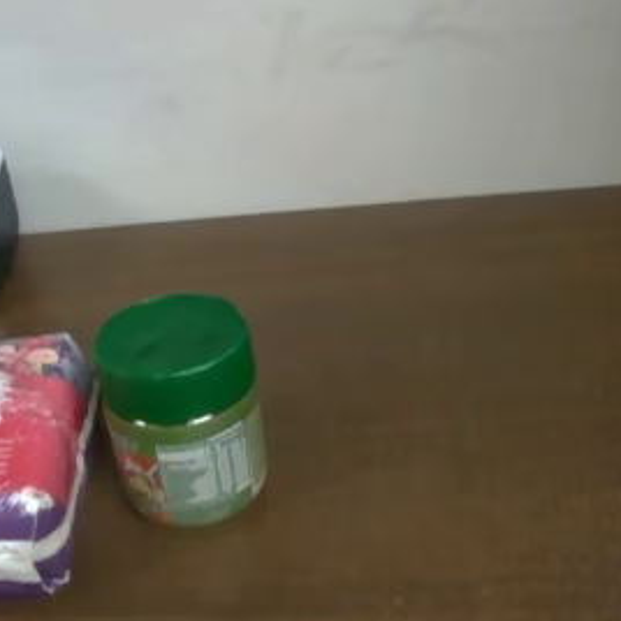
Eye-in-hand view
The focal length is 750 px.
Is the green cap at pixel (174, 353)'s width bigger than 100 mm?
no
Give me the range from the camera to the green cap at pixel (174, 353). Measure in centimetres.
30.2 cm
